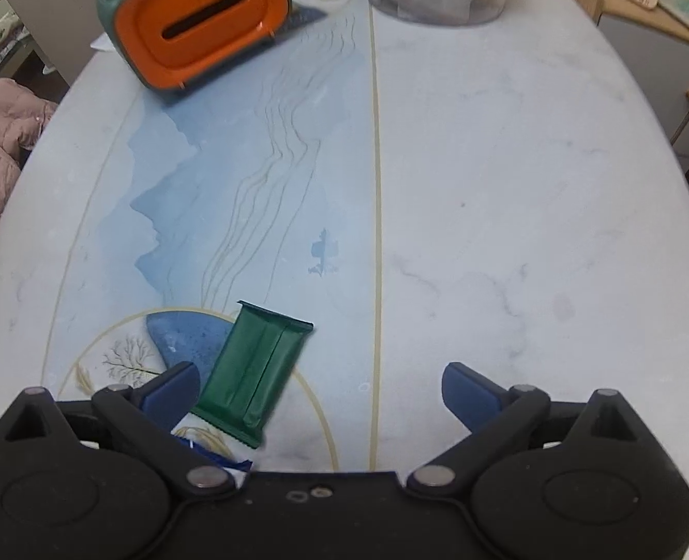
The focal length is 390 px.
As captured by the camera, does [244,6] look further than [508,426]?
Yes

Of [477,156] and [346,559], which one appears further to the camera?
[477,156]

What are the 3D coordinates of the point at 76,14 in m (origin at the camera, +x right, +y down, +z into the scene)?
(-0.677, -0.687, 0.627)

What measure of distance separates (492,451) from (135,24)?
0.406m

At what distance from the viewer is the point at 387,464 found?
0.708ft

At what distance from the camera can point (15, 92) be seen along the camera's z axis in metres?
0.595

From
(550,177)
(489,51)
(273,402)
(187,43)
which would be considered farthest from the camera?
(489,51)

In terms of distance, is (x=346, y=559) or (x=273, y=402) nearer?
(x=346, y=559)

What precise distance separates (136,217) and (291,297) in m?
0.173

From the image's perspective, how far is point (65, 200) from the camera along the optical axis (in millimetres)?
338

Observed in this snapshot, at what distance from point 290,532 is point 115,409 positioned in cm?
5.4

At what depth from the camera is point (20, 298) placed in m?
0.296

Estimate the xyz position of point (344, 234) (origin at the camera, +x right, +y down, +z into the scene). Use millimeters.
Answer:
(0, -33, 279)

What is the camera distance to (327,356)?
247mm

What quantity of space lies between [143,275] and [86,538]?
28.6cm

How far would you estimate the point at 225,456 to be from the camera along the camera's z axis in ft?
0.746

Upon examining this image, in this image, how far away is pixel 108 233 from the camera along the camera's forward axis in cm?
30.9

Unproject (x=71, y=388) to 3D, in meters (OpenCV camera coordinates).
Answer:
(-0.228, 0.093, 0.255)

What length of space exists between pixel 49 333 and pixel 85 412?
29.2 centimetres

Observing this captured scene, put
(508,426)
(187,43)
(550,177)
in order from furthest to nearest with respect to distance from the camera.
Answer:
(187,43) > (550,177) > (508,426)

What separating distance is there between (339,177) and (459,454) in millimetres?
262

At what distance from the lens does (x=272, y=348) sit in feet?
0.792

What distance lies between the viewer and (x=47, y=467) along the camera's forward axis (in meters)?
0.046
